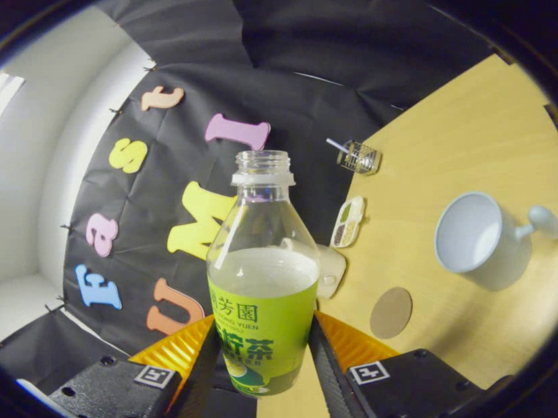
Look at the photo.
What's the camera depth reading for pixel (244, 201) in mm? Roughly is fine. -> 103 mm
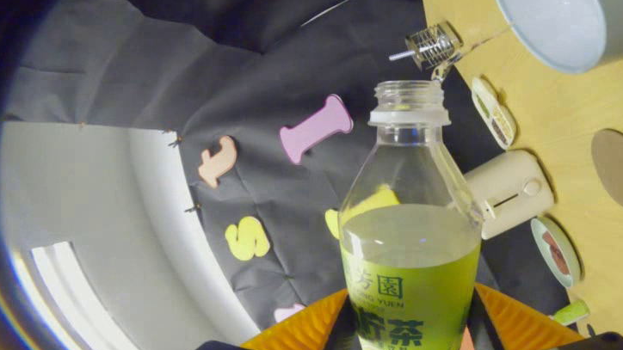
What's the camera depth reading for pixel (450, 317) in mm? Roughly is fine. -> 91 mm
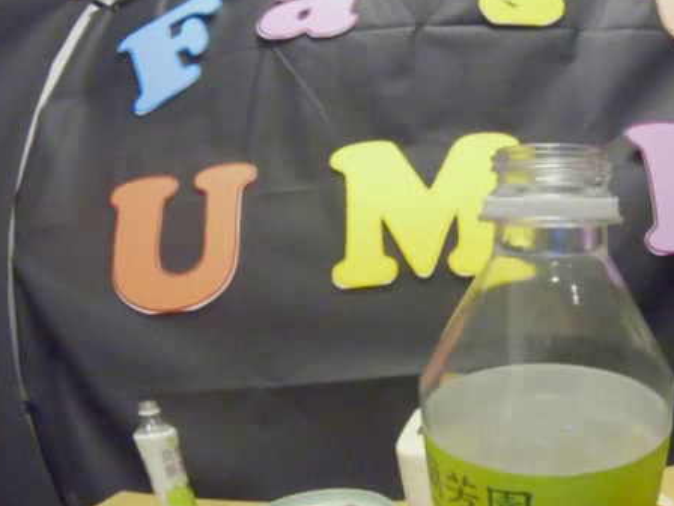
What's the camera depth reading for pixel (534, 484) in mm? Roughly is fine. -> 77 mm
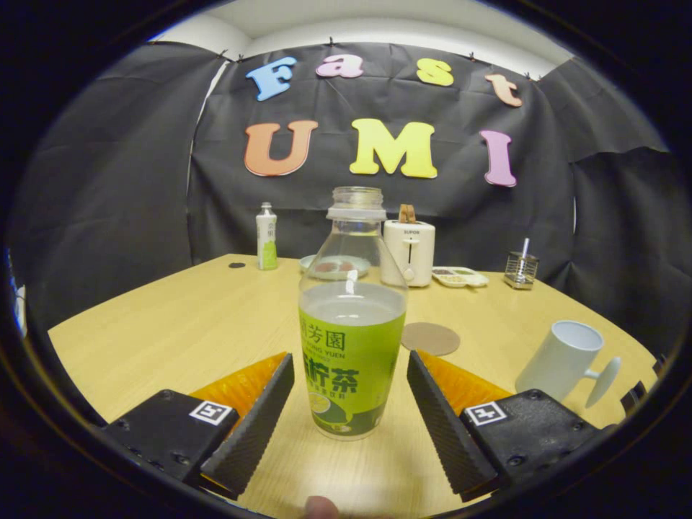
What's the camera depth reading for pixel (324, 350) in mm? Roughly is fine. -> 117 mm
